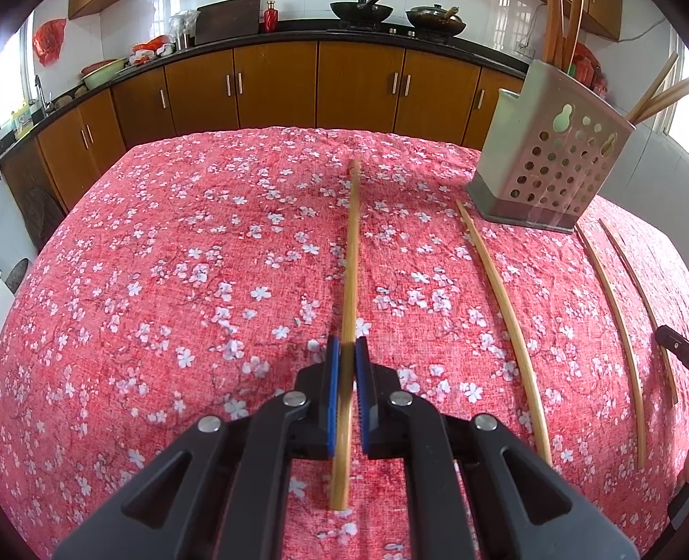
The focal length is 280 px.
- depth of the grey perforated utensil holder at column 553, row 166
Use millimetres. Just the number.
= 160
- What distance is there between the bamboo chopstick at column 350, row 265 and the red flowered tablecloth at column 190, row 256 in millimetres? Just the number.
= 106
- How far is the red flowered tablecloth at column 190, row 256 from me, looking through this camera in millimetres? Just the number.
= 162
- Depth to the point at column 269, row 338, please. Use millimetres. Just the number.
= 132
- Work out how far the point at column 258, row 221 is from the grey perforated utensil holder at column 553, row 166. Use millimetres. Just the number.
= 237
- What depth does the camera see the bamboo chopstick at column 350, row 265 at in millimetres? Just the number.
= 162
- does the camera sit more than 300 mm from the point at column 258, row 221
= no
